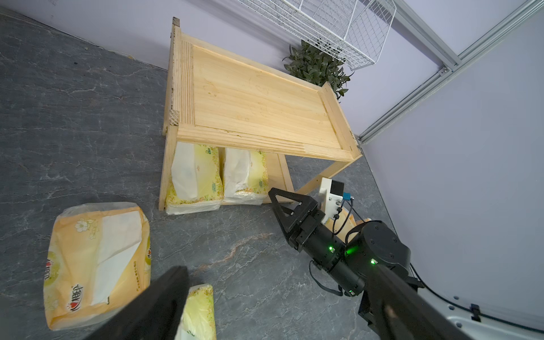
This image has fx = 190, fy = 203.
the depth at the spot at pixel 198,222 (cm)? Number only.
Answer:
37.6
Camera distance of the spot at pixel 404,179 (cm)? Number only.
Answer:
76.3
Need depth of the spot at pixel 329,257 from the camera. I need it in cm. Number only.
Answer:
29.3
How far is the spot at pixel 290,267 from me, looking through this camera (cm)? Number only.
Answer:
42.5
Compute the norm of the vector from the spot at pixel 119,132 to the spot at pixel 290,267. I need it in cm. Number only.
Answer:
44.5
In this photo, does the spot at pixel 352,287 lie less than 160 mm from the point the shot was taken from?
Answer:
No.
